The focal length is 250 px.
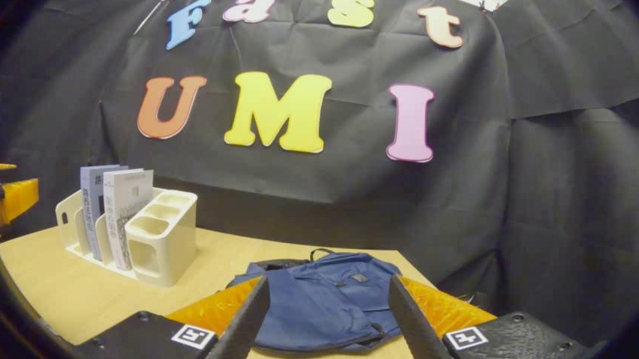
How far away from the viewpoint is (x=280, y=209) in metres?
0.794

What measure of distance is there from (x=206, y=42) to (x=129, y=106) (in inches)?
17.52

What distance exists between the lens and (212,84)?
2.659 ft

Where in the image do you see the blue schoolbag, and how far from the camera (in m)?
[324, 300], 0.408 m

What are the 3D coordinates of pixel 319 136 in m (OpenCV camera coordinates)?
(0.002, -0.160, 0.792)

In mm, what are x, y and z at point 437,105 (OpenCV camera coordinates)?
(399, -294, 741)

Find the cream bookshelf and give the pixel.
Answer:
(163,247)

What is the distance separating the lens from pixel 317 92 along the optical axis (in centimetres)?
79.4

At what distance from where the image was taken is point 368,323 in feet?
1.120

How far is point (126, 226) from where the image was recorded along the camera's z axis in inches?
13.54

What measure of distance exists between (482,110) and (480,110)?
0.036 feet

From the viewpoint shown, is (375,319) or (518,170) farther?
(518,170)

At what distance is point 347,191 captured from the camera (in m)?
0.772

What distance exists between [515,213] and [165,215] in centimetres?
105.8

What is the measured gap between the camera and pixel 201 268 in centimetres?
53.0

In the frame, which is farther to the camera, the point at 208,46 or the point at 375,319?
the point at 208,46

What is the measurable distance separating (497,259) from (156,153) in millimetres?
1391

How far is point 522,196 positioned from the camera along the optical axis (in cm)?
63.8
